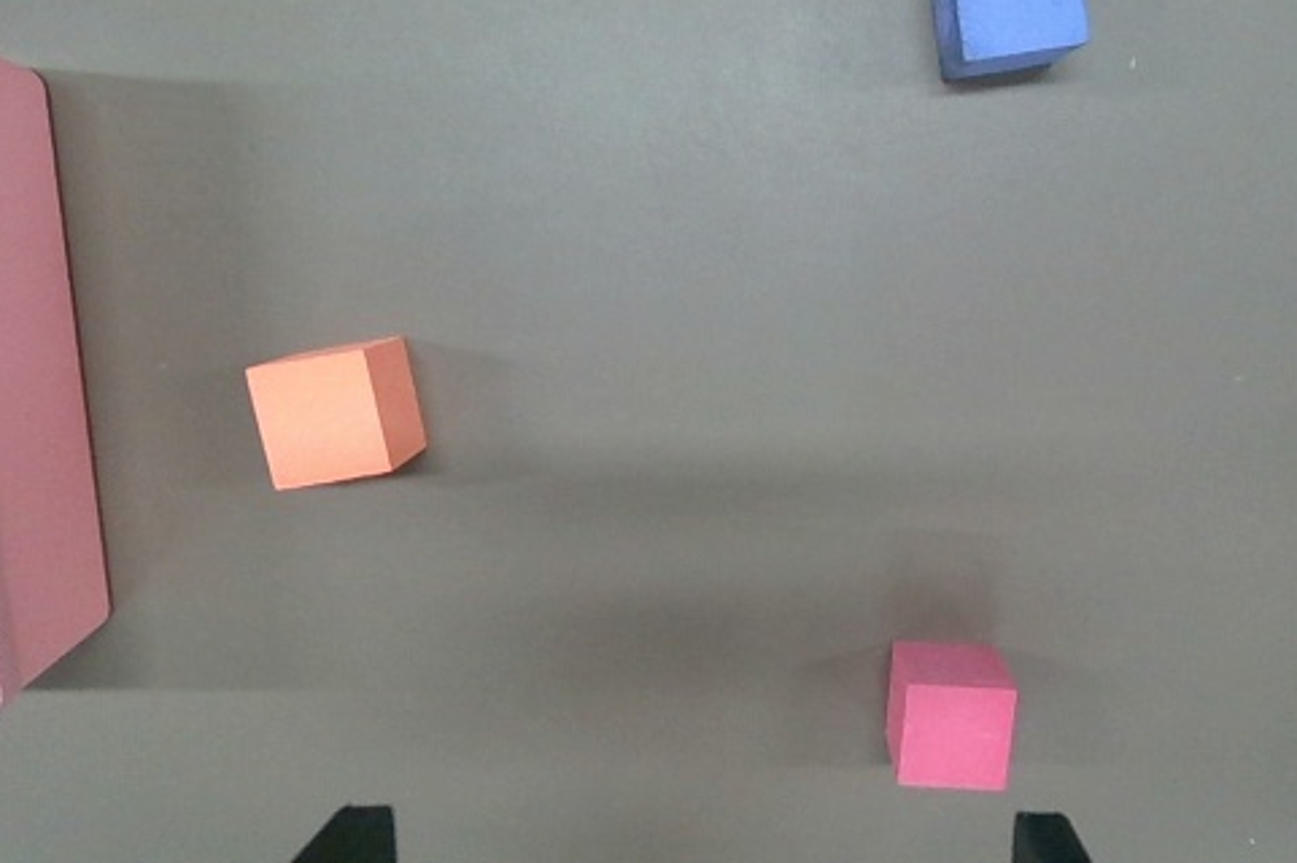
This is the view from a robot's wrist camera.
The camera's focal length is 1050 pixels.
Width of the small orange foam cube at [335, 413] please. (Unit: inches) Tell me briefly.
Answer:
Around 3.1 inches, I'd say.
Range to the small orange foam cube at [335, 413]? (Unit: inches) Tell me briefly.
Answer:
20.0 inches, roughly.
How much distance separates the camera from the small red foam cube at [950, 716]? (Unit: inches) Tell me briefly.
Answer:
Roughly 21.5 inches from the viewpoint.
